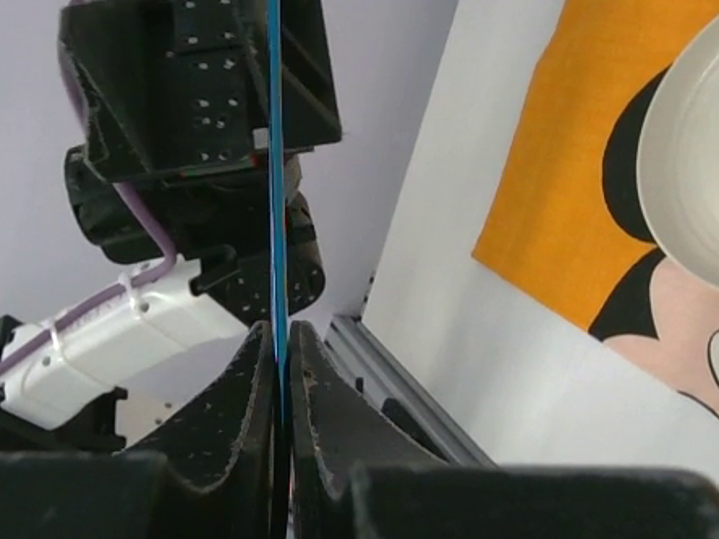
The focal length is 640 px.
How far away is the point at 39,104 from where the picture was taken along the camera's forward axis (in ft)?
2.216

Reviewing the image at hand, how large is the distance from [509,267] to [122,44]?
1.591ft

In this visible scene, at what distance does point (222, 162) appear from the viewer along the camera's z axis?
23.0 centimetres

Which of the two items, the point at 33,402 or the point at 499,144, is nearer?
the point at 33,402

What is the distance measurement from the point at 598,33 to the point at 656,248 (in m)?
0.204

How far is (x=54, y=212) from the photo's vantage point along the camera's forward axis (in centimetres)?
72.2

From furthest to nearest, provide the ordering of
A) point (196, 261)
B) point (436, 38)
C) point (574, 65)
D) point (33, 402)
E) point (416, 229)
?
point (436, 38) → point (416, 229) → point (574, 65) → point (33, 402) → point (196, 261)

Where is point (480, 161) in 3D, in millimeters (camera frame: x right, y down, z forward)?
(128, -116, 688)

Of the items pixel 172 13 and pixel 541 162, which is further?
pixel 541 162

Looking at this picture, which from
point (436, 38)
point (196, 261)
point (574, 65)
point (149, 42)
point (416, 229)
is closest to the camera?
point (149, 42)

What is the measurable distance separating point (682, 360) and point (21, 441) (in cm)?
45.4

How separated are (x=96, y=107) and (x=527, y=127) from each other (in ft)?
1.658

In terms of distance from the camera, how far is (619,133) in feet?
1.721

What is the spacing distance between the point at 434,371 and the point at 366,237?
0.912 ft

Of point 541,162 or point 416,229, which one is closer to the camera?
point 541,162

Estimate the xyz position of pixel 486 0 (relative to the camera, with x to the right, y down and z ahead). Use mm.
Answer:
(143, -304, 717)

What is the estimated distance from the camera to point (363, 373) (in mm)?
842

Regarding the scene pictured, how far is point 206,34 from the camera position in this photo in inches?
9.50

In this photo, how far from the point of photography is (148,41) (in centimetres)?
23.6

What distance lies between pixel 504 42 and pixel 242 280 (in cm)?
45.5

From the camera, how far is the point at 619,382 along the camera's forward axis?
496 millimetres

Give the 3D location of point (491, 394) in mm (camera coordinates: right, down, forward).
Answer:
(124, 118, 621)

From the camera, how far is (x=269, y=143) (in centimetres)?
21.3
